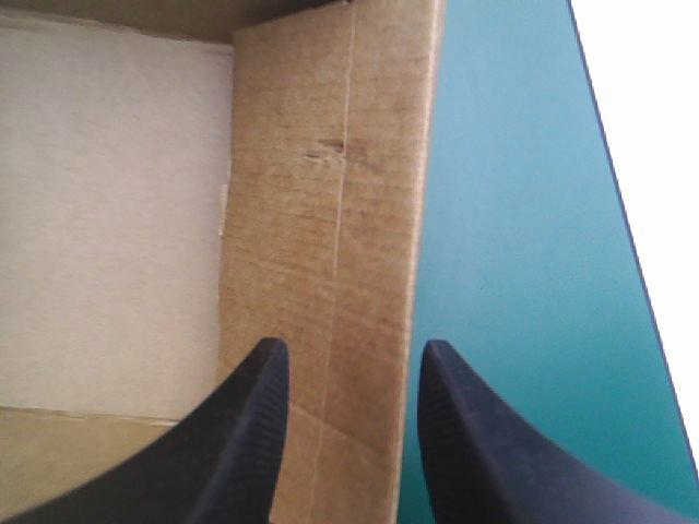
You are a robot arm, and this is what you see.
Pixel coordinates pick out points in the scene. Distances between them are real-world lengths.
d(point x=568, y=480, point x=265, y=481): 2 inches
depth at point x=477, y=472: 3 inches
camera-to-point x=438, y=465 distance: 4 inches
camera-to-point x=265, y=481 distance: 4 inches
